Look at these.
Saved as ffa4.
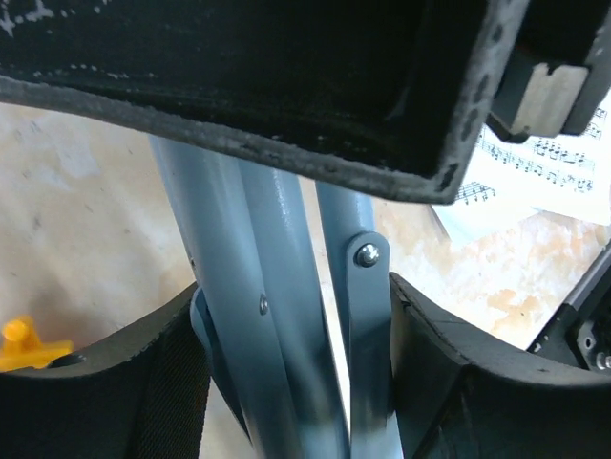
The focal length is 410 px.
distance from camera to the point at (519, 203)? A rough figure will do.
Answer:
Approximately 296 mm.
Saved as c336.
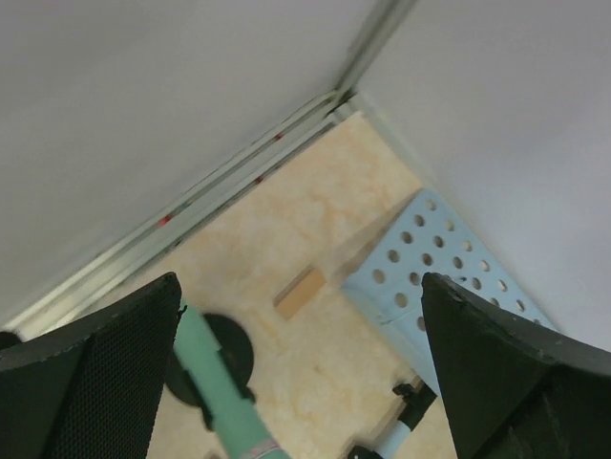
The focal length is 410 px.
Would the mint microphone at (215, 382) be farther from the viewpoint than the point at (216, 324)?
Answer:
No.
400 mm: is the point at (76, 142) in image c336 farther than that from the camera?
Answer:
No.
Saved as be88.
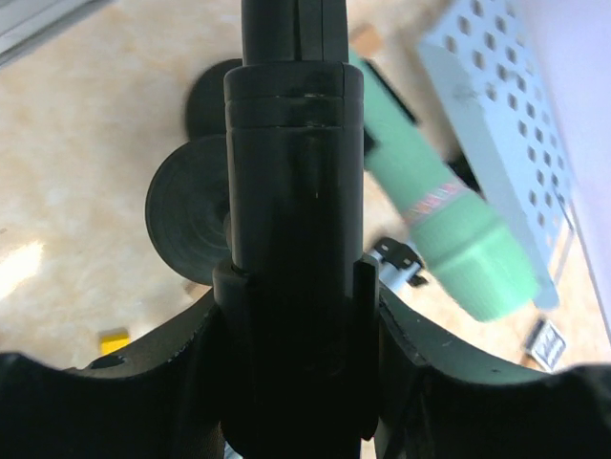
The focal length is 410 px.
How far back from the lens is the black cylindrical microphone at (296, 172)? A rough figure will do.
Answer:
Approximately 95 mm.
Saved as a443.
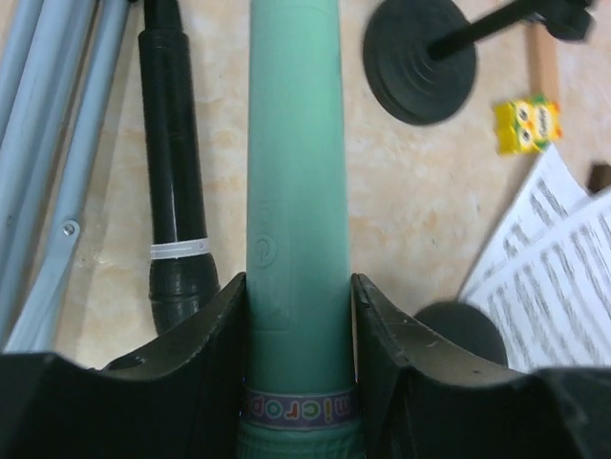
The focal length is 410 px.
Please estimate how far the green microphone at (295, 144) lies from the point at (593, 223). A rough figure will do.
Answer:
Approximately 455 mm.
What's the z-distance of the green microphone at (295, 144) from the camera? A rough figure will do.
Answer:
Approximately 119 mm.
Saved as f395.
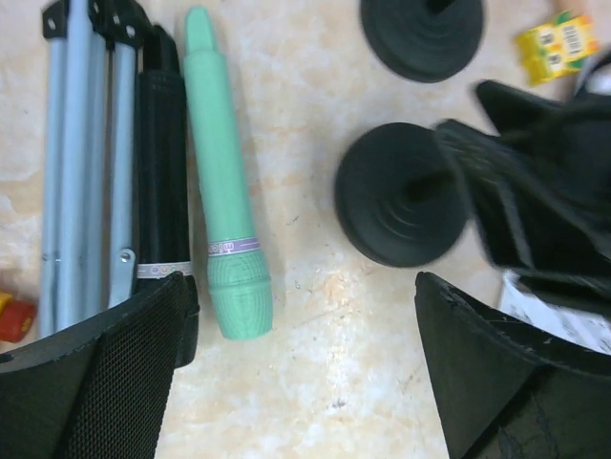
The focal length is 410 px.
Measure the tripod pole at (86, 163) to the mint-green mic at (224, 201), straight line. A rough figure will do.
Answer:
Approximately 88 mm.
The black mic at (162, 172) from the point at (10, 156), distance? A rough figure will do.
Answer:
Approximately 108 mm.
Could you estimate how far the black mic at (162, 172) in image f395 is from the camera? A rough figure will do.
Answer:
Approximately 277 mm.
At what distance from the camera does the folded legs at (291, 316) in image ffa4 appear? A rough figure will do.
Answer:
Approximately 99 mm.
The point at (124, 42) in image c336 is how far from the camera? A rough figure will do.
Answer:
Approximately 223 mm.
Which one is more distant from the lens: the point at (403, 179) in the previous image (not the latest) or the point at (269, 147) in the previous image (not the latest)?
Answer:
The point at (403, 179) in the previous image (not the latest).
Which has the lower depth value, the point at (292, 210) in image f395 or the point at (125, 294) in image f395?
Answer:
The point at (125, 294) in image f395.
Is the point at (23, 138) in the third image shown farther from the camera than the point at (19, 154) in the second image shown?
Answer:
Yes.
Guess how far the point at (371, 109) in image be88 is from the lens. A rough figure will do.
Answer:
Approximately 212 mm.
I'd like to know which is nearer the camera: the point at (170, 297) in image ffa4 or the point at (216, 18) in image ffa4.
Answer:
The point at (216, 18) in image ffa4.
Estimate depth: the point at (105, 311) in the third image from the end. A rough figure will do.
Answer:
Approximately 368 mm.
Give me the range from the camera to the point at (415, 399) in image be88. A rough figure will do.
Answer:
Approximately 74 mm.
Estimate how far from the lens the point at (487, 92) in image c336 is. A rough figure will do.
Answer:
Approximately 496 mm.
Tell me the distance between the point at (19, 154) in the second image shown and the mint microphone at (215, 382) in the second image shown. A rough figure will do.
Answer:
Approximately 203 mm.
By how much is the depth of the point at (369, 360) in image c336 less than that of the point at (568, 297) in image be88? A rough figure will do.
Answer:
179 mm.
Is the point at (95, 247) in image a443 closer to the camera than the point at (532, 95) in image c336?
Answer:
Yes.
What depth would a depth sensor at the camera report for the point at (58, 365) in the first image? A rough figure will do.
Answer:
Approximately 69 mm.
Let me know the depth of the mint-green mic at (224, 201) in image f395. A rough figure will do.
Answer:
Approximately 282 mm.
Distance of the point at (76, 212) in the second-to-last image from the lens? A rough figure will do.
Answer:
Approximately 235 mm.
